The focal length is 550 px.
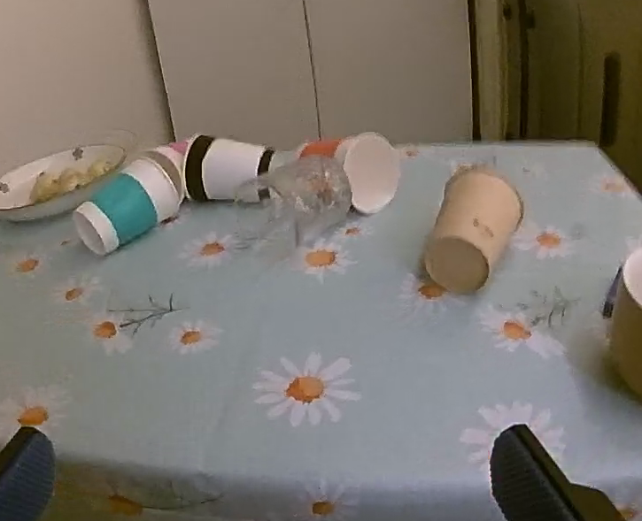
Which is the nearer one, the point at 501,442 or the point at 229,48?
the point at 501,442

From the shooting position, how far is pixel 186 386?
338 mm

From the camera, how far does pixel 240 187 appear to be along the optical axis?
55.0cm

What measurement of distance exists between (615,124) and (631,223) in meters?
0.810

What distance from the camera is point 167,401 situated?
0.327 meters

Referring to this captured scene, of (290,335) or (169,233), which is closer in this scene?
(290,335)

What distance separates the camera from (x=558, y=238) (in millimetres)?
454

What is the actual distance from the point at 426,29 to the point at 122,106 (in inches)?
37.48

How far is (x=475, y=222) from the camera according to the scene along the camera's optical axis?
1.252ft

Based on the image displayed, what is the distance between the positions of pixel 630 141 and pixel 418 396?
1.124 metres

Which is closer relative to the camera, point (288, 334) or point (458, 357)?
point (458, 357)

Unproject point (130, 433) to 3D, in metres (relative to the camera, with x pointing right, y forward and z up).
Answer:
(-0.114, 0.304, -0.105)

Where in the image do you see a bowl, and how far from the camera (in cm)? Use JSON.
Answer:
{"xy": [55, 184], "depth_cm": 62.6}

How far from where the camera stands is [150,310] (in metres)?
0.417

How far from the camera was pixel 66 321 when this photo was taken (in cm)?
41.4

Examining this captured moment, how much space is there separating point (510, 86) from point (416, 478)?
1.291 meters

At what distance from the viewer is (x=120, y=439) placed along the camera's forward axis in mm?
300

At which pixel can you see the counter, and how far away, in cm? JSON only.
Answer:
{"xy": [188, 405], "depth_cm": 32.3}

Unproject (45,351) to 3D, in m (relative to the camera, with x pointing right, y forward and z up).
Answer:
(-0.213, 0.380, -0.070)
